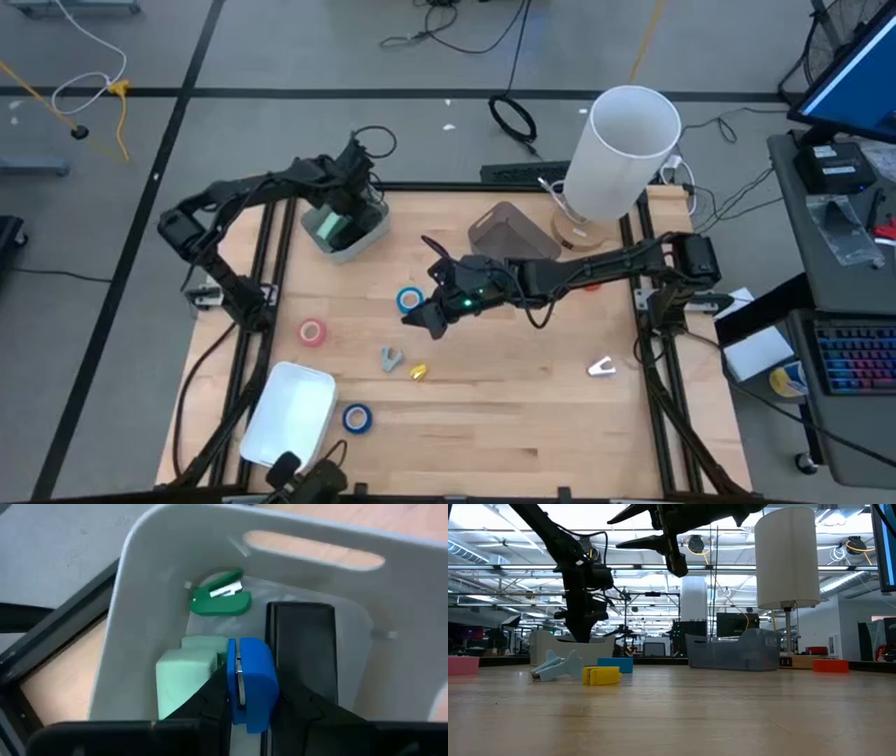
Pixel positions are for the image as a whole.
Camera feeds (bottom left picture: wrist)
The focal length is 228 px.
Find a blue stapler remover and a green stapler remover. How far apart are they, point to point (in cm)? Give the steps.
Blue stapler remover: pixel (249, 682), depth: about 8.2 cm
Green stapler remover: pixel (218, 602), depth: about 14.0 cm
Offset across the image: about 3.9 cm
Depth offset = 14.0 - 8.2 = 5.8 cm
Distance = sqrt(offset across the image^2 + depth offset^2) = sqrt(3.9^2 + 5.8^2) = 7.0 cm
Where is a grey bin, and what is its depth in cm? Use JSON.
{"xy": [140, 587], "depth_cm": 9.6}
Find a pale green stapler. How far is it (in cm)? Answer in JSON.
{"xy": [186, 675], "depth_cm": 10.5}
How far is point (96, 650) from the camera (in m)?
0.176
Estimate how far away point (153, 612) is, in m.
0.112
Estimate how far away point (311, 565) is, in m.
0.108
